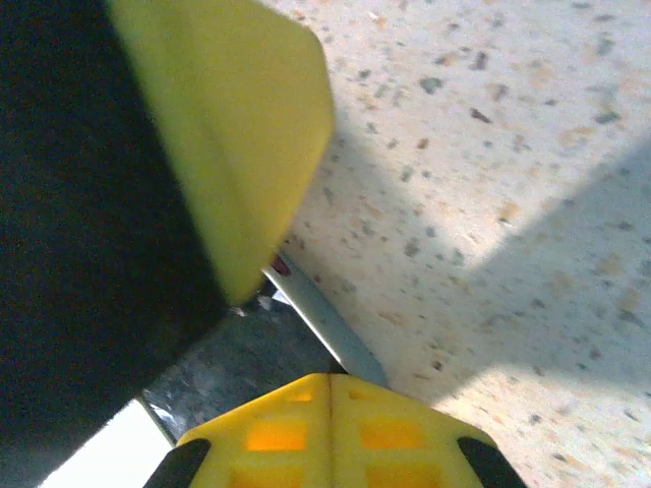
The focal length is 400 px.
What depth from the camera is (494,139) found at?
77 mm

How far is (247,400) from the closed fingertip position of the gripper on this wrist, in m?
0.032

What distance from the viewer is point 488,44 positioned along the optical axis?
7.5 cm

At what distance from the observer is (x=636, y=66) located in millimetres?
66

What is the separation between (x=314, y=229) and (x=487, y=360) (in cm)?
4.9

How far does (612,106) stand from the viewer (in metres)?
0.068

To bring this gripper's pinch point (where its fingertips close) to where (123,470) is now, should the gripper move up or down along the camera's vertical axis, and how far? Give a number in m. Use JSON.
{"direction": "down", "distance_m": 0.055}

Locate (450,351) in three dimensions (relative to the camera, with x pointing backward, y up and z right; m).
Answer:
(-0.089, -0.023, 0.028)

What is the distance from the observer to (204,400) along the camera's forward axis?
11.8cm

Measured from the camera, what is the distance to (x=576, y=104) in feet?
0.231

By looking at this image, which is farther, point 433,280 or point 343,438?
point 433,280

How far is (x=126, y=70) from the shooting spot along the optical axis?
0.103ft

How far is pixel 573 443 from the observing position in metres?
0.081

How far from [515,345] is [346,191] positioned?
4.9cm

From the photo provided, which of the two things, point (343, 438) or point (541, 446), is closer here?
point (343, 438)

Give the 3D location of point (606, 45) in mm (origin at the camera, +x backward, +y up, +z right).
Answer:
(-67, 34, 48)

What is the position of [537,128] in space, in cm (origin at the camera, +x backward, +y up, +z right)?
(-7.4, 2.2, 3.9)

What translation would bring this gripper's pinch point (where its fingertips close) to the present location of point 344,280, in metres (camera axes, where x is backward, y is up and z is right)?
(-0.005, 0.027, 0.003)

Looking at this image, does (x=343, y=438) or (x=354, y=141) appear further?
(x=354, y=141)

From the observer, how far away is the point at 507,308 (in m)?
0.082

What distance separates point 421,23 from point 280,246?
60 mm

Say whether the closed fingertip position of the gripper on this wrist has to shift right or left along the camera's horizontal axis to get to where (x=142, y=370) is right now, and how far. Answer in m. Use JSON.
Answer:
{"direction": "left", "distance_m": 0.020}

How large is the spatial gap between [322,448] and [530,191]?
0.195ft

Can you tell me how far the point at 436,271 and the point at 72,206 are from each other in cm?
7.1
